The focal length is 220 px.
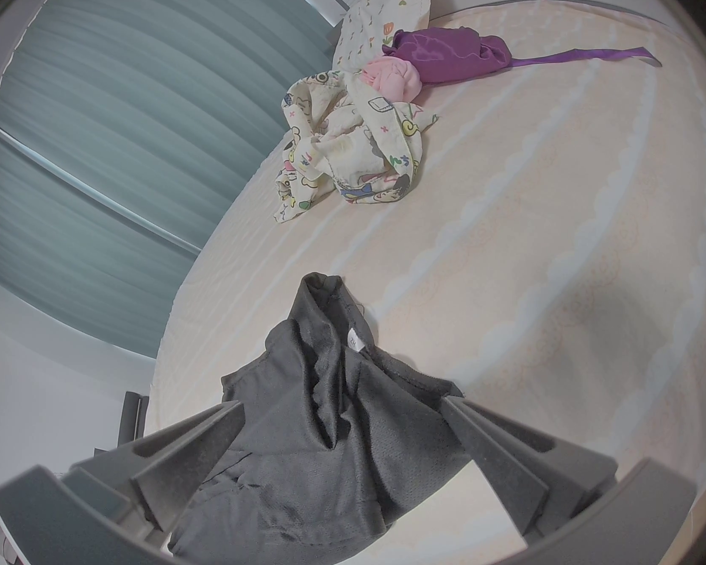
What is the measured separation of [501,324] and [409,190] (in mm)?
150

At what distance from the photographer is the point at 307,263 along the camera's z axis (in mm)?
263

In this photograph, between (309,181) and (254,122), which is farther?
(254,122)

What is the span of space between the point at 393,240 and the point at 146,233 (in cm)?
185.2

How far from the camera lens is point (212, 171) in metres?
1.19

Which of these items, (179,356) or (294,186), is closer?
(294,186)

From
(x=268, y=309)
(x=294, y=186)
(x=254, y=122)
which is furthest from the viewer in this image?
(x=254, y=122)

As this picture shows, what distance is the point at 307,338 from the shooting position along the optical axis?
0.18m

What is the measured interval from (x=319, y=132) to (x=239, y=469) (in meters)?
0.42

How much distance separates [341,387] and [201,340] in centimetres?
45.8

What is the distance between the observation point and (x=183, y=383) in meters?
0.41

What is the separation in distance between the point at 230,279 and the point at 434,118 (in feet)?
1.57

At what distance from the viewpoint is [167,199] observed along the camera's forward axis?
1146 mm

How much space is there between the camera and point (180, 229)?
4.271 ft

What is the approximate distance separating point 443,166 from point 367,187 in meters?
0.08

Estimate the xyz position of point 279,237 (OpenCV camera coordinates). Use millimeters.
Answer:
(-124, -77, 360)

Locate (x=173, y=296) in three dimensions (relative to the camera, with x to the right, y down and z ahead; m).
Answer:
(-1.570, 0.110, 1.565)

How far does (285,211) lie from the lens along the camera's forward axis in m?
0.35

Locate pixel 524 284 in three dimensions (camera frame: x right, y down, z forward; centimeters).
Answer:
(10.0, 0.0, 11.0)

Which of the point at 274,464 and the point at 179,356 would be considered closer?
the point at 274,464

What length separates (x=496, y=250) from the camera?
0.422 ft

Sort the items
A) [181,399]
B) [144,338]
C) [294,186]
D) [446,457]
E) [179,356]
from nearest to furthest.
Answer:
1. [446,457]
2. [294,186]
3. [181,399]
4. [179,356]
5. [144,338]

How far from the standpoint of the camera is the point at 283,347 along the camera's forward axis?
18.8cm
